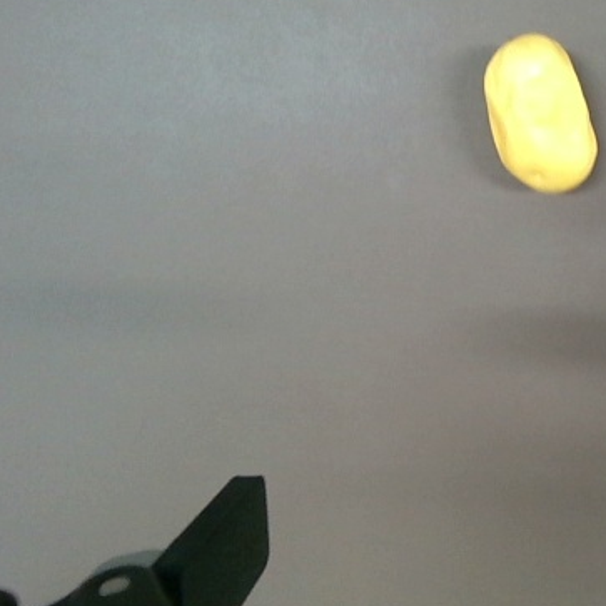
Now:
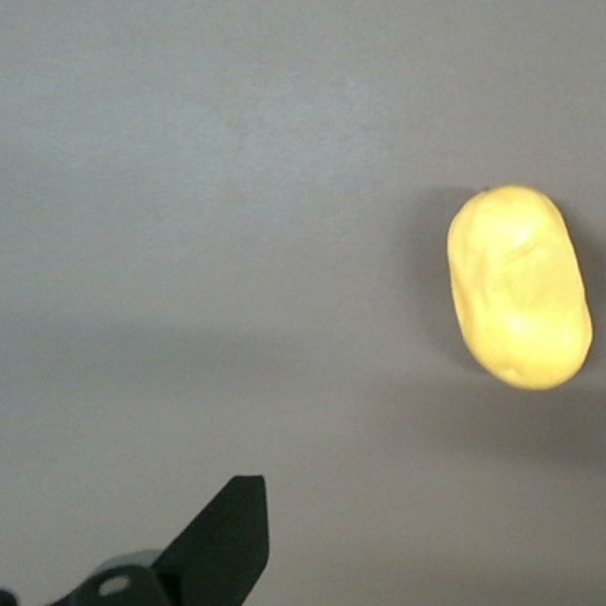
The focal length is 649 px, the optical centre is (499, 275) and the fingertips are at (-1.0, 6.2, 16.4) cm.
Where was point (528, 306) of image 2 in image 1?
[547, 123]
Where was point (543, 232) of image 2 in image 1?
[555, 66]
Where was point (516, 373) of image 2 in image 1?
[541, 177]
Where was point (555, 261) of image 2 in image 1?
[565, 89]
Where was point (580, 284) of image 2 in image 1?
[584, 106]
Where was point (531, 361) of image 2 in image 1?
[552, 168]
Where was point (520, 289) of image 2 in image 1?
[539, 110]
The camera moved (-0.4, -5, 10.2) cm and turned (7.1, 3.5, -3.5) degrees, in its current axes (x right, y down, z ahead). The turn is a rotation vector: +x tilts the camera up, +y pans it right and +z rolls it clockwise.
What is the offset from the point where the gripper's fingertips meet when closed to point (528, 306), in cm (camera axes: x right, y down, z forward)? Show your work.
In image 1: (547, 123)
Lens distortion: small
Corrected for the turn = (547, 123) rotated by (-7.1, -3.5, 3.5) degrees = (513, 208)
Shift in y = 208 - 306 = -98 px
Pixels from centre = 208 - 275 = -67 px
Depth = (focal length × move down - pixels from centre × move ahead) / shift = (649 × (-5) - (-67) × 10.2) / (-98) = (-3245 - (-683.4)) / (-98) = -2561.6 / (-98) = 26.1 cm
Right of the camera = (x - centre x) × depth / focal length = (528 - 499) × 26.1 / 649 = 1.2 cm
Down from the camera = (y - centre y) × depth / focal length = (306 - 275) × 26.1 / 649 = 1.2 cm
From the fingertips = (right, down, depth) - fingertips = (1.2, 1.2, 26.1) - (-1.0, 6.2, 16.4) = (2.2, -5.0, 9.7) cm
Between the fingers? no
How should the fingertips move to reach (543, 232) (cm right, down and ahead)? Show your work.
In image 1: (555, 66)
Lens distortion: small
Corrected for the turn = (555, 66) rotated by (-7.1, -3.5, 3.5) degrees = (524, 155)
Shift in y = 155 - 232 = -77 px
Pixels from centre = 155 - 275 = -120 px
Depth = (focal length × move down - pixels from centre × move ahead) / shift = (649 × (-5) - (-120) × 10.2) / (-77) = (-3245 - (-1224)) / (-77) = -2021 / (-77) = 26.2 cm
Right of the camera = (x - centre x) × depth / focal length = (543 - 499) × 26.2 / 649 = 1.8 cm
Down from the camera = (y - centre y) × depth / focal length = (232 - 275) × 26.2 / 649 = -1.7 cm
From the fingertips = (right, down, depth) - fingertips = (1.8, -1.7, 26.2) - (-1.0, 6.2, 16.4) = (2.8, -7.9, 9.8) cm
Between the fingers? no
